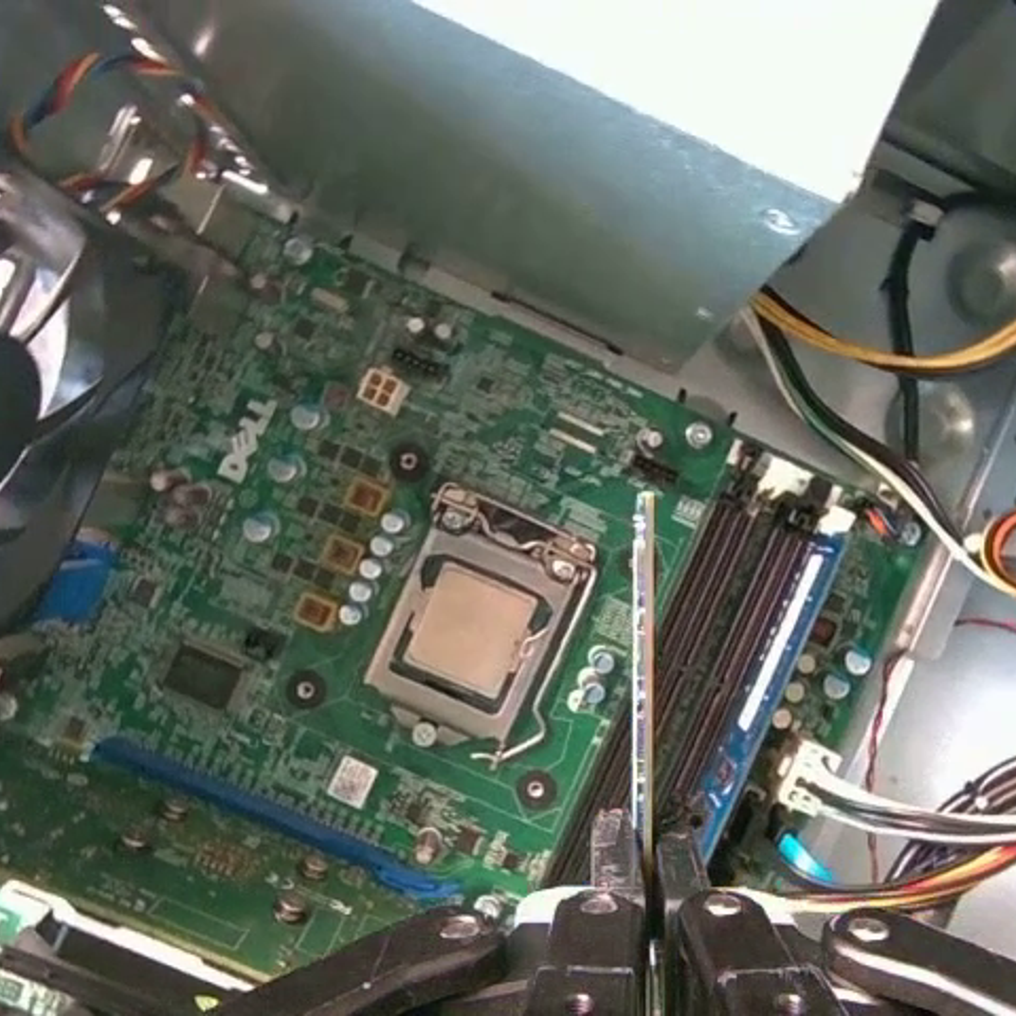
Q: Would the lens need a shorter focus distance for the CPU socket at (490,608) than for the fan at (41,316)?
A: no
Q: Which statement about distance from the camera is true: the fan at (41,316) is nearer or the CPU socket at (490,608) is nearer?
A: the fan is nearer
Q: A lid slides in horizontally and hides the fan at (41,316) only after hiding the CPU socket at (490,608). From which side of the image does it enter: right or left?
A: right
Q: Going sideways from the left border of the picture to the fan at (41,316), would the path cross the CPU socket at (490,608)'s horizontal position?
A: no
